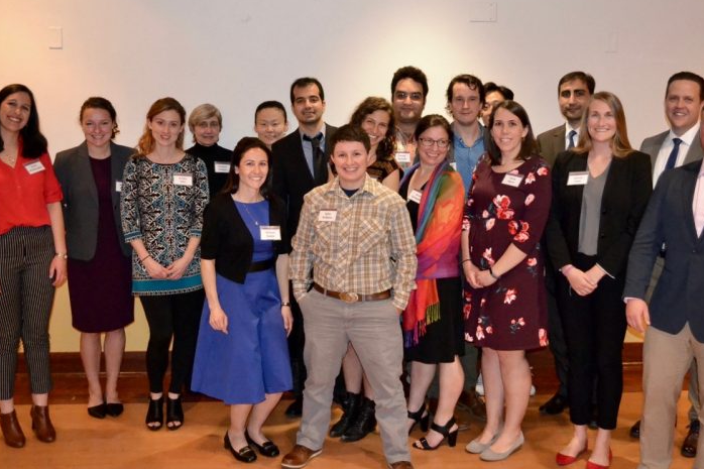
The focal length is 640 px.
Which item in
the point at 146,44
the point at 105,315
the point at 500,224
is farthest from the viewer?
the point at 146,44

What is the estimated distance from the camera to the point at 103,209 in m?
3.54

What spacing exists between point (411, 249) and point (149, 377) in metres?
1.70

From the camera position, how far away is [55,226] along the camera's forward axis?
11.0 feet

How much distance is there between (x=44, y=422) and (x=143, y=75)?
2.35 m

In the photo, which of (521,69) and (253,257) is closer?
(253,257)

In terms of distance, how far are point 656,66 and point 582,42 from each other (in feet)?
1.92

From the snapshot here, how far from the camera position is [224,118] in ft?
15.0

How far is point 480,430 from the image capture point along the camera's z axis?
3512 mm

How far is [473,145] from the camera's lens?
352 cm

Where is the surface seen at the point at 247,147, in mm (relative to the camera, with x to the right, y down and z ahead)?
(-486, -404, 2991)

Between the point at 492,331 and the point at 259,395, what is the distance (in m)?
1.13

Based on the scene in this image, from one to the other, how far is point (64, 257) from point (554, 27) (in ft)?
11.8

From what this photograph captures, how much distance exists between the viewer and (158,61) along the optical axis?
14.6 feet

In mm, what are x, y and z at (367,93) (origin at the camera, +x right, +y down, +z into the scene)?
(114, -1020, 4617)

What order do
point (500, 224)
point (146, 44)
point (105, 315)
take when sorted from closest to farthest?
1. point (500, 224)
2. point (105, 315)
3. point (146, 44)

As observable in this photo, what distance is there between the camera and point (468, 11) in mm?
4556

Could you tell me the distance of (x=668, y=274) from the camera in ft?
8.66

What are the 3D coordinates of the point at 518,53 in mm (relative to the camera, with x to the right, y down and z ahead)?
(1216, -1314, 4629)

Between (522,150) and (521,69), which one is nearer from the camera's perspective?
(522,150)

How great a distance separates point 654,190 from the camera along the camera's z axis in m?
2.78

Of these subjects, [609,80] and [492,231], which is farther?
[609,80]

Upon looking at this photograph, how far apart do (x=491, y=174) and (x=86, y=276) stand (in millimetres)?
2245
